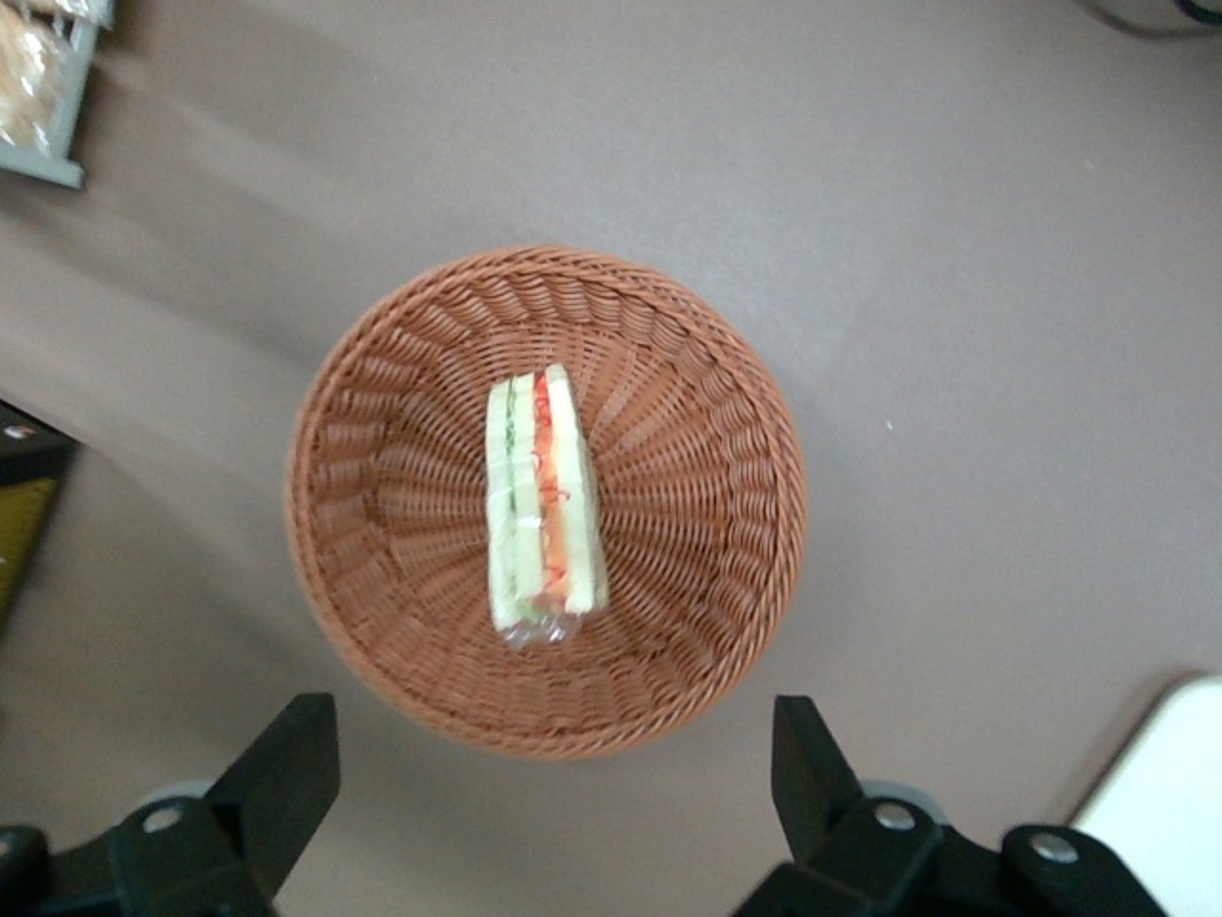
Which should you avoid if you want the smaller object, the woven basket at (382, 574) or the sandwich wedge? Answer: The woven basket.
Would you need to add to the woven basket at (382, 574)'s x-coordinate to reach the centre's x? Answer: Yes.
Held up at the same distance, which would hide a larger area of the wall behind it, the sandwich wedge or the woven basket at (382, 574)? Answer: The woven basket.
